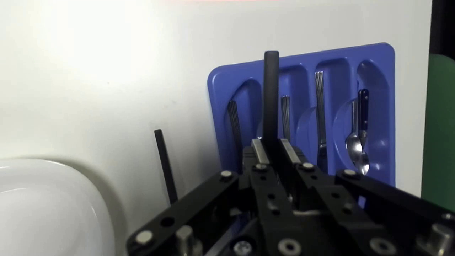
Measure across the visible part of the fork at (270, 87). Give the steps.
True size ≈ 6.4 cm
Edge pixels: (269, 149), (271, 51)
Size in pixels = √((271 - 269)² + (149 - 51)²) = 98 px
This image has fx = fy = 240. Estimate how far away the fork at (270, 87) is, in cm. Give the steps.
Depth = focal length · true size / size in pixels = 240 · 6.4 / 98 = 15.7 cm
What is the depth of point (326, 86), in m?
0.39
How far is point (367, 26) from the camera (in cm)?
39.4
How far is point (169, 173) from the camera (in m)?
0.34
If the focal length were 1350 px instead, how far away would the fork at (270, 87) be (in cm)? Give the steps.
Depth = focal length · true size / size in pixels = 1350 · 6.4 / 98 = 88.2 cm
